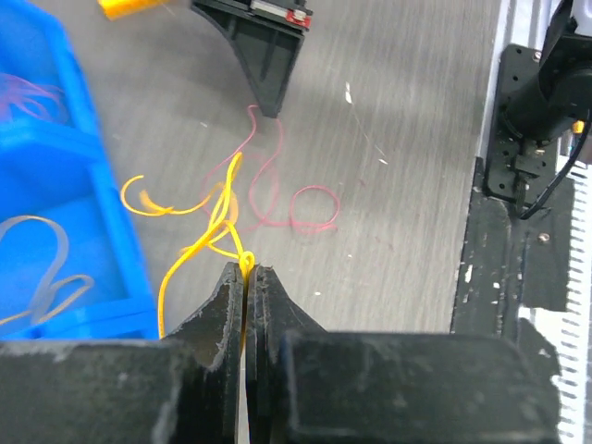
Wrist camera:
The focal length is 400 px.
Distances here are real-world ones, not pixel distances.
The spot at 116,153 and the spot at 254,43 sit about 7 inches from each other.
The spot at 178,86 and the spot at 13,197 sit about 8 inches from each other.
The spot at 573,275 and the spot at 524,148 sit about 5 inches from each other.
